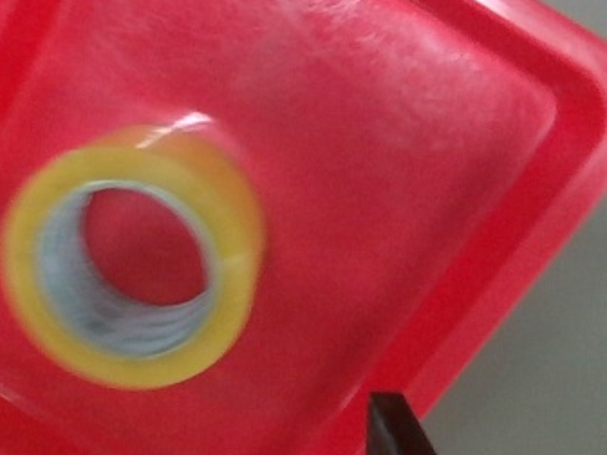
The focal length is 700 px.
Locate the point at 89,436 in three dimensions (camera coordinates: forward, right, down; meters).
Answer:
(0.385, -0.118, 0.115)

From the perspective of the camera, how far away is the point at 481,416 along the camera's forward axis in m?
0.370

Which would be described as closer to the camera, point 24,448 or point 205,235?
point 205,235

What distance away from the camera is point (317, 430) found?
372 millimetres

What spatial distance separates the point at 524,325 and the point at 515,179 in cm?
7.4

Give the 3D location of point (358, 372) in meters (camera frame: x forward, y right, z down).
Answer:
(0.361, 0.026, 0.071)

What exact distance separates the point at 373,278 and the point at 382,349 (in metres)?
0.035

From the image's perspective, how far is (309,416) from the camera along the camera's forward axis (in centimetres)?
37.2

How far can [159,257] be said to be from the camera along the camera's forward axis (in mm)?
350

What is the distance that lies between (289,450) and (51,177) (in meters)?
0.193

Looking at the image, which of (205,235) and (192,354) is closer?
(205,235)

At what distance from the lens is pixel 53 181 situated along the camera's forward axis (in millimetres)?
283

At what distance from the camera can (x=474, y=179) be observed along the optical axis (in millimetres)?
328

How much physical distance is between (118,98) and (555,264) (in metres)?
0.219

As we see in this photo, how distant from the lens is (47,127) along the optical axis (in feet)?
1.095

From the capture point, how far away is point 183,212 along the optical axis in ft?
0.936

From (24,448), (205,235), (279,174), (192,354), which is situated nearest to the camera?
(205,235)

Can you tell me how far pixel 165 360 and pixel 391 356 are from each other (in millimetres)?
109

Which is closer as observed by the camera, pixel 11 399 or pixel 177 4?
pixel 177 4

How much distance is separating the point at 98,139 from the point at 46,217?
60 millimetres

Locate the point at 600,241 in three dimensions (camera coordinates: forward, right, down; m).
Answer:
(0.337, 0.133, 0.005)

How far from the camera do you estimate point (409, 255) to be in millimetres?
342

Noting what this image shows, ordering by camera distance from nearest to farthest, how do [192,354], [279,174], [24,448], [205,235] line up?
[205,235] < [192,354] < [279,174] < [24,448]
